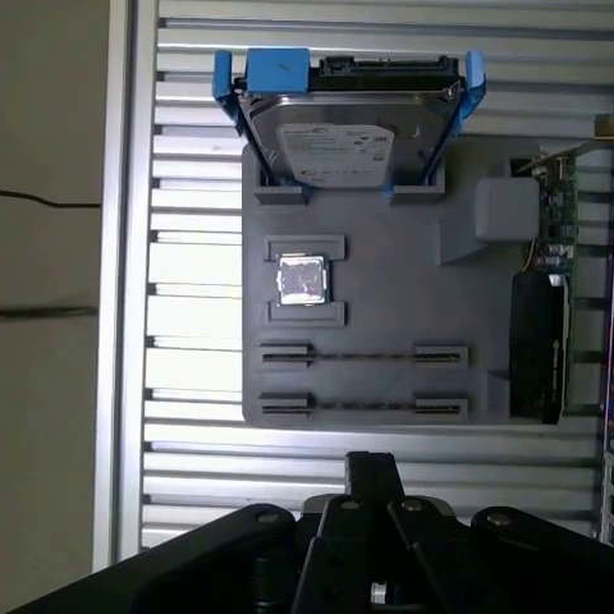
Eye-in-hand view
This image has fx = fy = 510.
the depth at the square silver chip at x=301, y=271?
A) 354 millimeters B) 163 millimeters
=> A
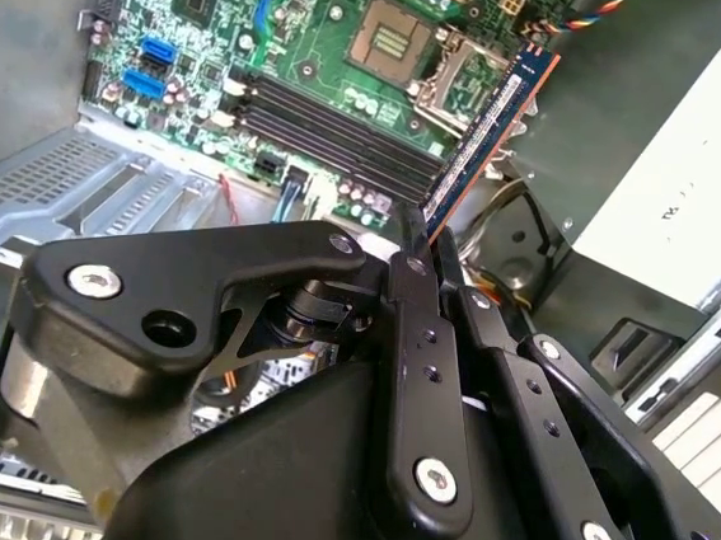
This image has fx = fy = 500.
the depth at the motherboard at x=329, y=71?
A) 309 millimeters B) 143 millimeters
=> A
